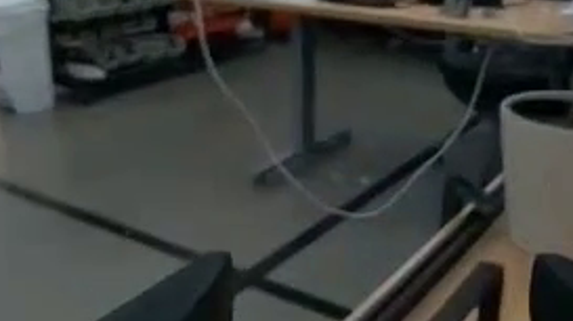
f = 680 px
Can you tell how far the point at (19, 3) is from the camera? about 3746 millimetres
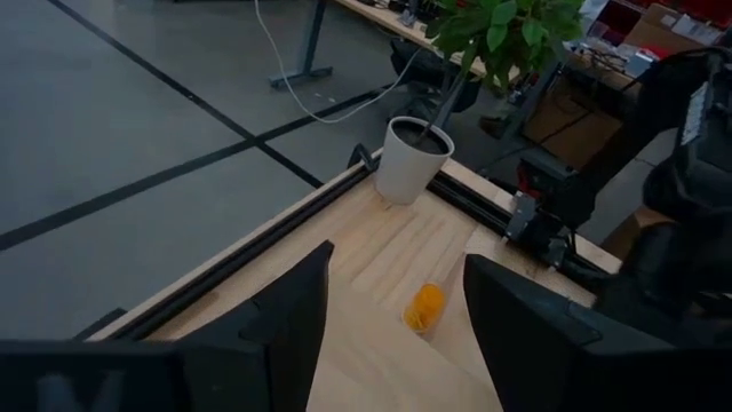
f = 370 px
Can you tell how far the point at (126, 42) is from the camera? about 2618 millimetres
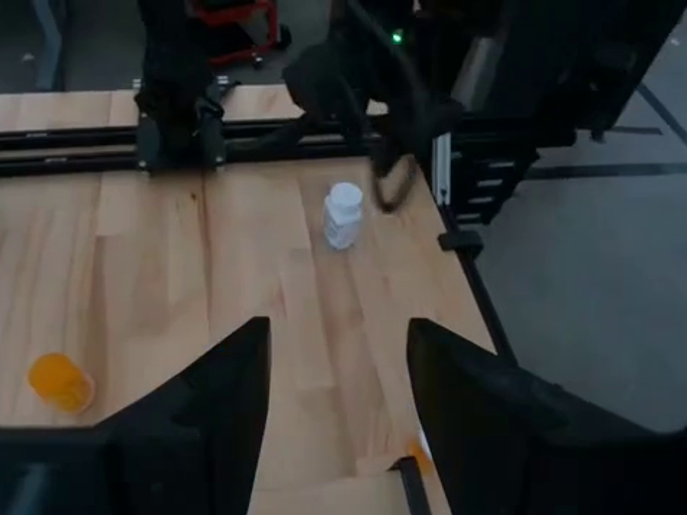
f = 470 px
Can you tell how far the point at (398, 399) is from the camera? about 527 millimetres
